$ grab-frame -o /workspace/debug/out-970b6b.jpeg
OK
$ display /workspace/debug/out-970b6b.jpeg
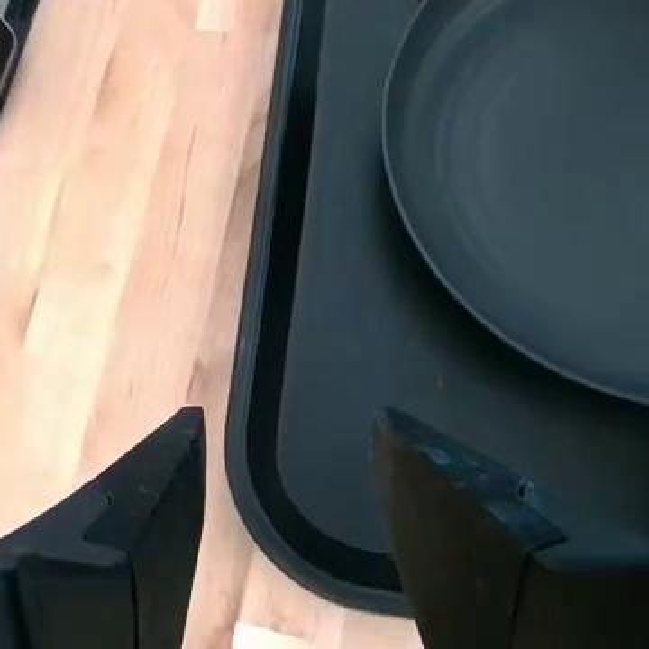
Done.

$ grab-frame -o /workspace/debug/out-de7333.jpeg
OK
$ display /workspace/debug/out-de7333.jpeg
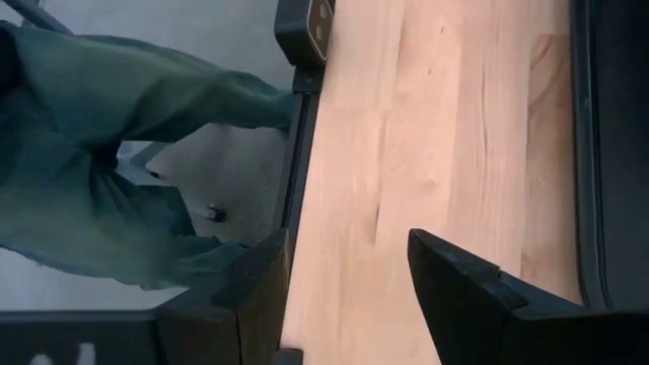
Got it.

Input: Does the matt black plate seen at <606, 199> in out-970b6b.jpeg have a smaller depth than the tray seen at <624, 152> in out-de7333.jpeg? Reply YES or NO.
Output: NO
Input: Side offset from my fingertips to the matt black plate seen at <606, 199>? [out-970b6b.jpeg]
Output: 16.2 centimetres to the right
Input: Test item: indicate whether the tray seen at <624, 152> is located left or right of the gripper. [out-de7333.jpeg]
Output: right
